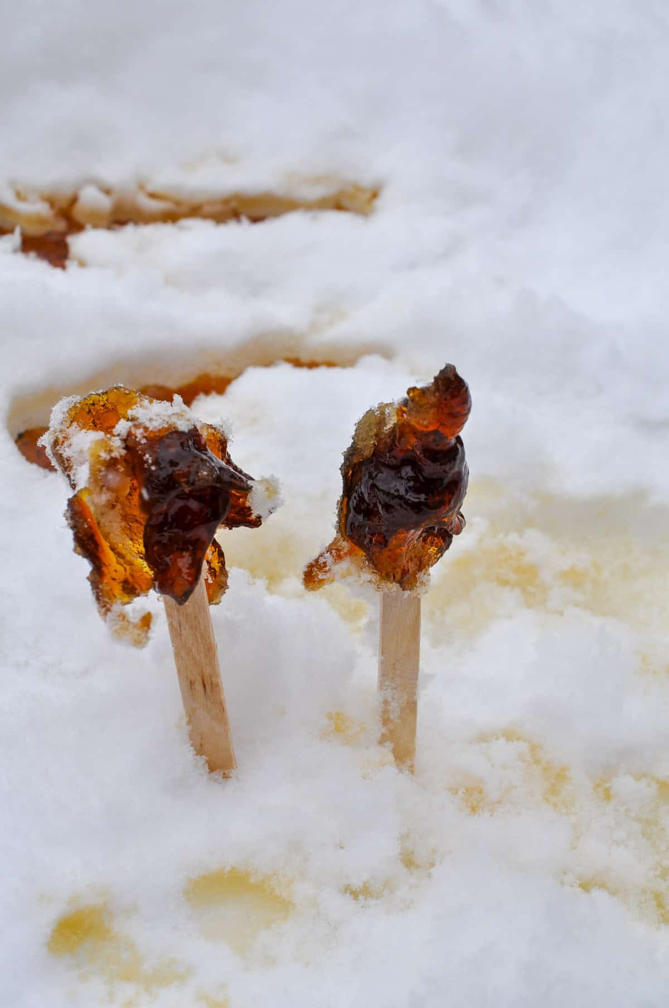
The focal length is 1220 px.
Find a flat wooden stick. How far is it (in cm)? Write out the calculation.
Pixel: (200, 679)
Opposite edges: (200, 578), (224, 775)
Size in the image = sqrt((224 - 200)^2 + (775 - 578)^2) = 198 px
Physical size: about 4.7 cm
Distance from the camera = focal length * physical size / size in the image = 1220 * 4.7 / 198 = 29.0 cm
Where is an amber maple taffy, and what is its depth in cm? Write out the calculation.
Pixel: (400, 530)
Opposite edges: (397, 763), (415, 388)
Size in the image = sqrt((415 - 397)^2 + (763 - 388)^2) = 375 px
Physical size: about 8.2 cm
Distance from the camera = focal length * physical size / size in the image = 1220 * 8.2 / 375 = 26.7 cm
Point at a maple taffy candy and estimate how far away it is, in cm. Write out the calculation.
Pixel: (149, 498)
Opposite edges: (107, 389), (188, 597)
Size in the image = sqrt((188 - 107)^2 + (597 - 389)^2) = 223 px
Physical size: about 4.6 cm
Distance from the camera = focal length * physical size / size in the image = 1220 * 4.6 / 223 = 25.2 cm
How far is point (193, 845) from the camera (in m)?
0.29
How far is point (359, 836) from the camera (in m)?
0.30
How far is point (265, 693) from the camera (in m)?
0.33
